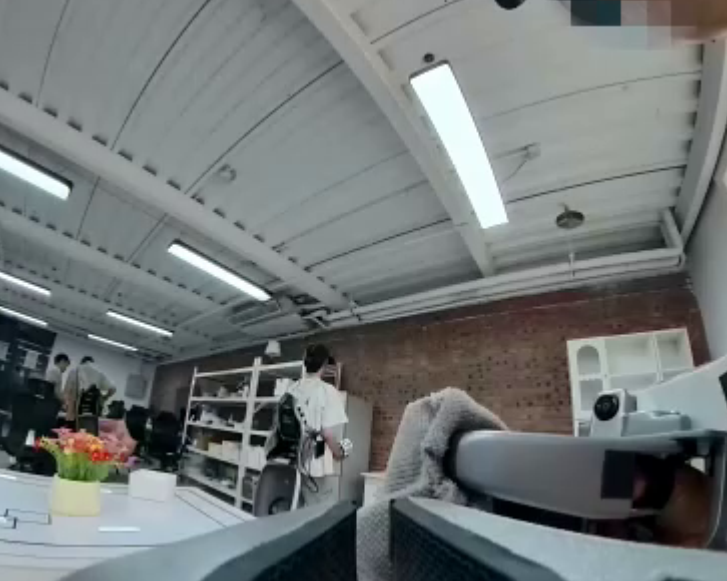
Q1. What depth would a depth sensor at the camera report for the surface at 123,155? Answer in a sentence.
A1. I'd say 2.14 m.

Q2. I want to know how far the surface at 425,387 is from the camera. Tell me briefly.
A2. Around 3.14 m.

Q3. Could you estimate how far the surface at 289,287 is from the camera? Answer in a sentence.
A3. The camera is 4.15 m from the surface at 289,287.

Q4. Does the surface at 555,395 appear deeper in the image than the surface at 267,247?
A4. no

